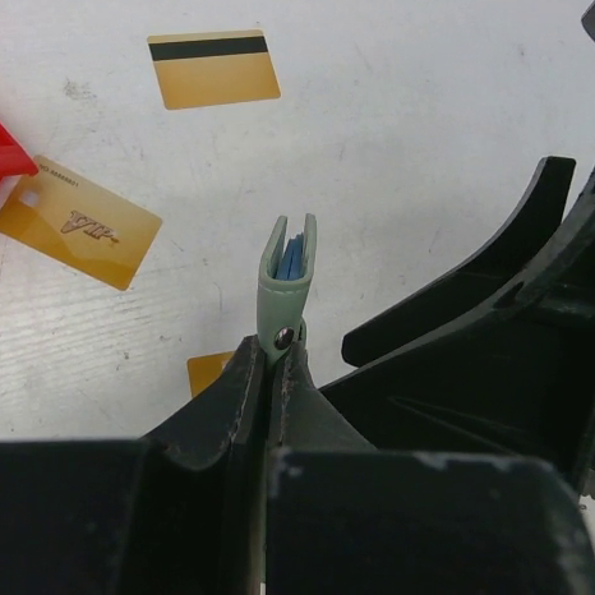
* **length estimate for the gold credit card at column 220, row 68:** 8.4 cm.
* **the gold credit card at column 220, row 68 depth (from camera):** 35.2 cm.
